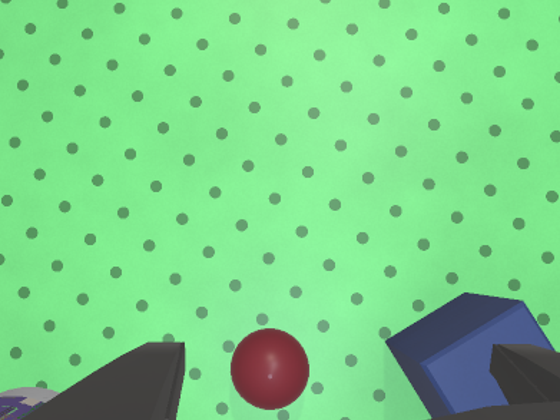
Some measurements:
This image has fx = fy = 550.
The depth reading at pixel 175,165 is 21.3 cm.
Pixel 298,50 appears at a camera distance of 21.9 cm.
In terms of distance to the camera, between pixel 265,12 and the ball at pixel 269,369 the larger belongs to pixel 265,12.
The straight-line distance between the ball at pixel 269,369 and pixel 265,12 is 13.7 cm.
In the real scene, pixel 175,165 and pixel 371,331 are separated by 9.9 cm, point to point.
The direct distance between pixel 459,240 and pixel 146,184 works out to 12.2 cm.
